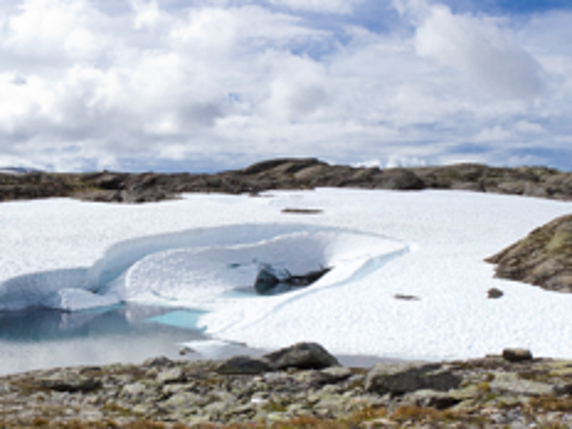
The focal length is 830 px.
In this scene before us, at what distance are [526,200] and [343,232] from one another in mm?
15405

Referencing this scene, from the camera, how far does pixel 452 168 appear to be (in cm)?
4949

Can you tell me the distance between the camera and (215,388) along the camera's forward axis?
1006 centimetres

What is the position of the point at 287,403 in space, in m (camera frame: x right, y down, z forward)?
(-0.01, 2.07, 9.07)

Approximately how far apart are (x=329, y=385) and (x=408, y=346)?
5.59 m

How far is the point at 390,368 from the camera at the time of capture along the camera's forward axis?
10.3 m

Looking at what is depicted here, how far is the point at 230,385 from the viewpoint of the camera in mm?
10221

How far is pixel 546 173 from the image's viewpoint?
48625mm

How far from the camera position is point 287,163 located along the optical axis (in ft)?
167

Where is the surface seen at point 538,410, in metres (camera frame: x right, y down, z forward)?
(2.19, 1.74, 7.57)

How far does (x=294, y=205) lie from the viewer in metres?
37.1

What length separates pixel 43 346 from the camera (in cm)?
1670

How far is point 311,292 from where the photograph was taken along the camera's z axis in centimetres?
2072

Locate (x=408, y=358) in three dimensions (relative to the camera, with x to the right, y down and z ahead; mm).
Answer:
(2046, 2498, 14556)
